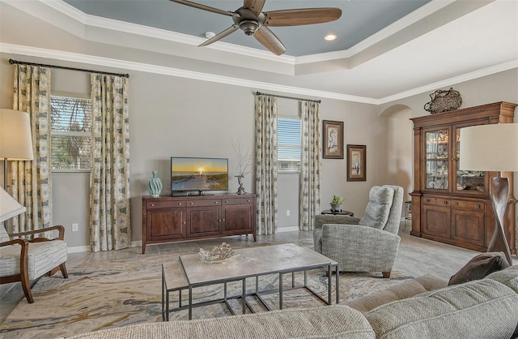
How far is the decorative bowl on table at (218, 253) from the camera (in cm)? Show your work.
Endpoints: (199, 257), (233, 248)
Physical size ≈ 29.9 cm
Size in the image = √((233 − 199)² + (257 − 248)²) = 35 px
Focal length ≈ 270 px
Depth = focal length × physical size / size in the image = 270 × 29.9 / 35 = 230.7 cm
